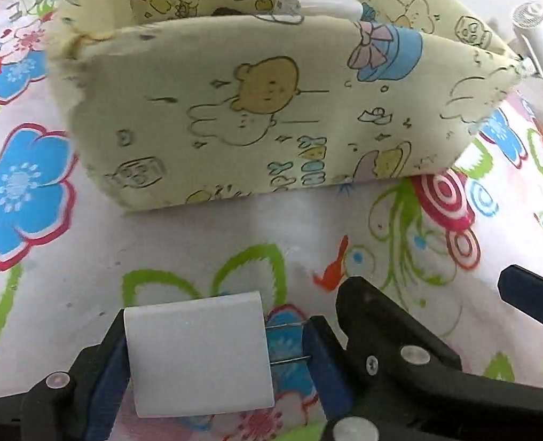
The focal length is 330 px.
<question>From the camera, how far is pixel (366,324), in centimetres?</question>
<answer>8.4 centimetres</answer>
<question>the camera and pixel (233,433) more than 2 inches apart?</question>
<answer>yep</answer>
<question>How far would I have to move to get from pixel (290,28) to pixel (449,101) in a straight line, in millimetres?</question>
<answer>83 millimetres</answer>
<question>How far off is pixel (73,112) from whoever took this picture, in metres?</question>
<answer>0.077 metres</answer>
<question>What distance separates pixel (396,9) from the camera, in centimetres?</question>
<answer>17.7 centimetres</answer>
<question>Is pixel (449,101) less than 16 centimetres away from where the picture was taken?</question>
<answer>yep</answer>
